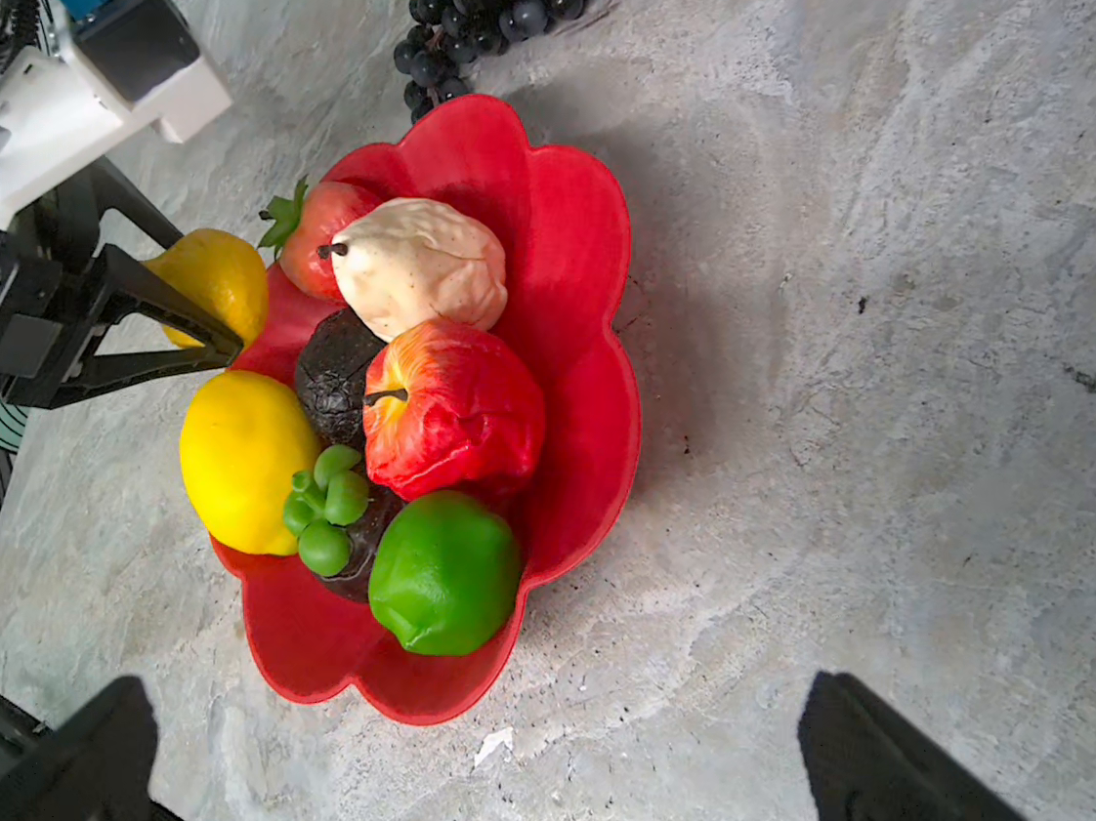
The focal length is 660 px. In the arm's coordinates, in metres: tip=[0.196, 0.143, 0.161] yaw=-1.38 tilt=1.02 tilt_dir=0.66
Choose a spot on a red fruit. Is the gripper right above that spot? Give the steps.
Red fruit: at (309, 216)
Spot straight below the gripper: (764, 675)
Gap right in the image ≈ -0.166 m
Gap up in the image ≈ 0.188 m
Image right, in the arm's axes = (cos(yaw), sin(yaw)) = (cos(-1.38), sin(-1.38)) = (0.190, -0.982)
Image up, in the arm's axes = (-sin(yaw), cos(yaw)) = (0.982, 0.190)
Move = gap right × image right + gap up × image up = -0.166 × (0.190, -0.982) + 0.188 × (0.982, 0.190) = (0.153, 0.199) m
Target = tip + move = (0.196, 0.143) + (0.153, 0.199) = (0.349, 0.342) m
Distance to move = √(0.153² + 0.199²) = 0.251 m
Lined up (within 0.02 m)? 0.251 ≥ 0.02, so no
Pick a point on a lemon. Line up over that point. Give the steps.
Lemon: at (250, 439)
Spot straight below the gripper: (764, 675)
Gap right in the image ≈ -0.192 m
Gap up in the image ≈ 0.086 m
Image right, in the arm's axes = (cos(yaw), sin(yaw)) = (cos(-1.38), sin(-1.38)) = (0.190, -0.982)
Image up, in the arm's axes = (-sin(yaw), cos(yaw)) = (0.982, 0.190)
Move = gap right × image right + gap up × image up = -0.192 × (0.190, -0.982) + 0.086 × (0.982, 0.190) = (0.048, 0.205) m
Target = tip + move = (0.196, 0.143) + (0.048, 0.205) = (0.244, 0.348) m
Distance to move = √(0.048² + 0.205²) = 0.211 m
Lined up to begin with (within 0.02 m)? 0.211 ≥ 0.02, so no
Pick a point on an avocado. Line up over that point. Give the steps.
Avocado: at (342, 350)
Spot straight below the gripper: (764, 675)
Gap right in the image ≈ -0.153 m
Gap up in the image ≈ 0.123 m
Image right, in the arm's axes = (cos(yaw), sin(yaw)) = (cos(-1.38), sin(-1.38)) = (0.190, -0.982)
Image up, in the arm's axes = (-sin(yaw), cos(yaw)) = (0.982, 0.190)
Move = gap right × image right + gap up × image up = -0.153 × (0.190, -0.982) + 0.123 × (0.982, 0.190) = (0.092, 0.174) m
Target = tip + move = (0.196, 0.143) + (0.092, 0.174) = (0.288, 0.317) m
Distance to move = √(0.092² + 0.174²) = 0.197 m
Lined up to begin with (within 0.02 m)? 0.197 ≥ 0.02, so no
